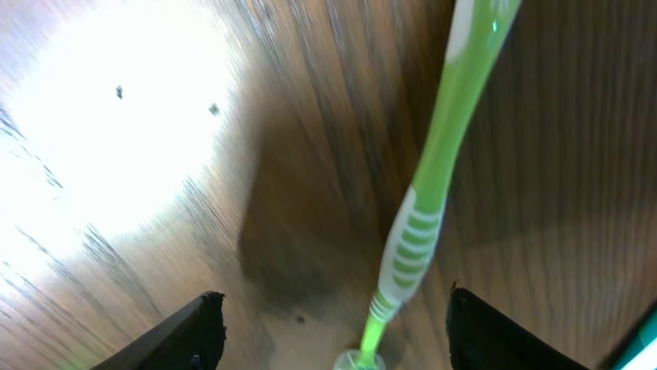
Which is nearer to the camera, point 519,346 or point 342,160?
point 519,346

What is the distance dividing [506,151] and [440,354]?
0.296 feet

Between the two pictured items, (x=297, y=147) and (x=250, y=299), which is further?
(x=250, y=299)

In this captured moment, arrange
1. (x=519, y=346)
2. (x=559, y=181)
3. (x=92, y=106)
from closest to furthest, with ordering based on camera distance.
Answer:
(x=519, y=346), (x=92, y=106), (x=559, y=181)

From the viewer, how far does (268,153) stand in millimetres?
93

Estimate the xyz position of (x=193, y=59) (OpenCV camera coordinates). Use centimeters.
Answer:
(-3.2, -3.0, 8.1)

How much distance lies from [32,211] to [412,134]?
0.361ft

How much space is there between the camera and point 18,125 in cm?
8.6

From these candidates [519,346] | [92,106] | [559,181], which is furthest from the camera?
[559,181]

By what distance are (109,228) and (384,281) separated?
3.33 inches

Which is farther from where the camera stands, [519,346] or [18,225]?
[18,225]

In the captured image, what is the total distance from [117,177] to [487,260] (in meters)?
0.12

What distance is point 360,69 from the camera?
8.5 cm

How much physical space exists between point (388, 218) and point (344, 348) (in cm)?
6.2

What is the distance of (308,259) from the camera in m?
0.11

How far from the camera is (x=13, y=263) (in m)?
0.11

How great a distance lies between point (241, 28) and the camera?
7.9 cm

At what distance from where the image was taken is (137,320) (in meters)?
0.12

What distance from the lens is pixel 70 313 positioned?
0.12 m

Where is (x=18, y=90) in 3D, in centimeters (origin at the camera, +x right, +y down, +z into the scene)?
(-7.4, -2.3, 8.2)

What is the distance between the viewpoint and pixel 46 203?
9.7 cm

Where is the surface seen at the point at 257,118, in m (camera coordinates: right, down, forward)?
(-0.018, -0.017, 0.089)

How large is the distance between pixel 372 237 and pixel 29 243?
0.343 feet
